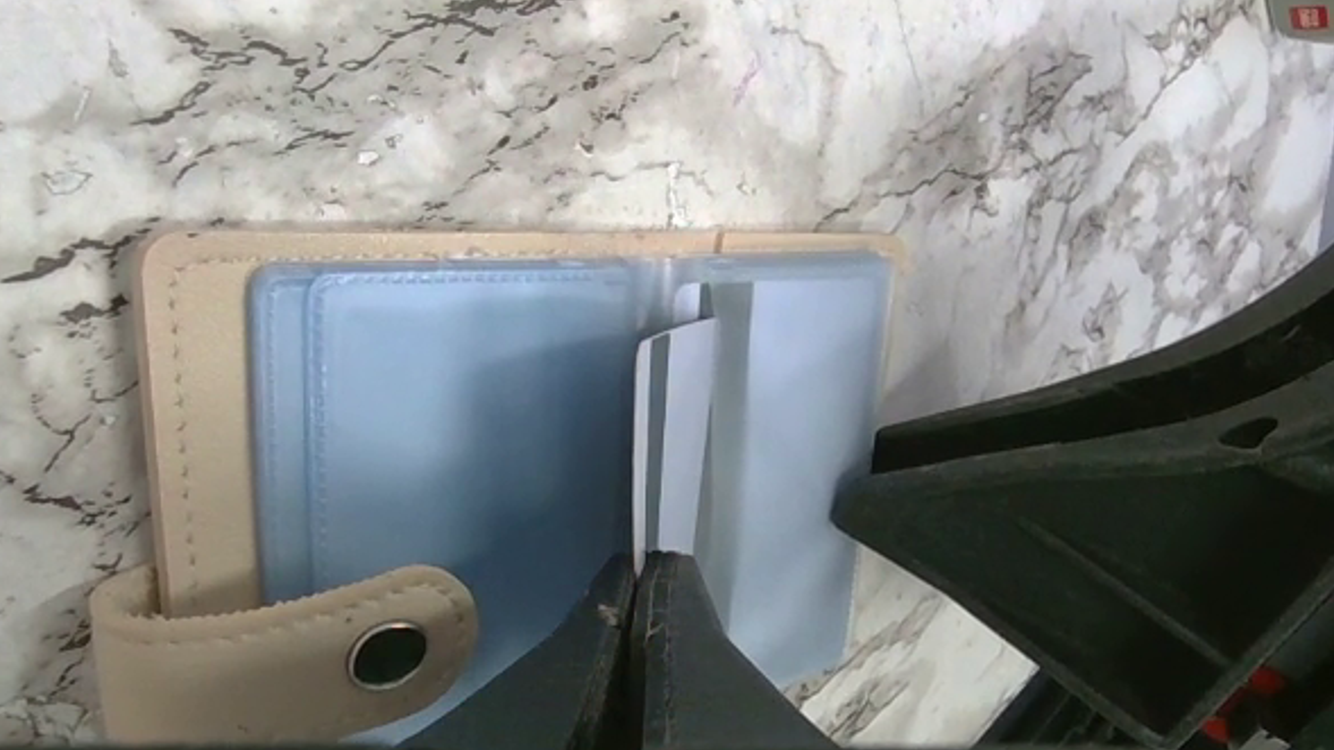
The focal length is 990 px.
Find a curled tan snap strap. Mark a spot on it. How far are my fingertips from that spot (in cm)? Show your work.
Where the fingertips would meet: pixel (642, 575), depth: about 14.9 cm
Curled tan snap strap: pixel (311, 667), depth: about 12.6 cm
Ahead = object depth - fingertip depth = 12.6 - 14.9 = -2.3 cm
Right of the fingertips: about -4.2 cm
Down from the fingertips: about 0.9 cm
Straight-line distance = sqrt(ahead^2 + right^2 + down^2) = sqrt((-2.3)^2 + (-4.2)^2 + 0.9^2) = 4.9 cm
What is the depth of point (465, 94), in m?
0.141
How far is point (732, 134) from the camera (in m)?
0.182
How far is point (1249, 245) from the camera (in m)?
0.433
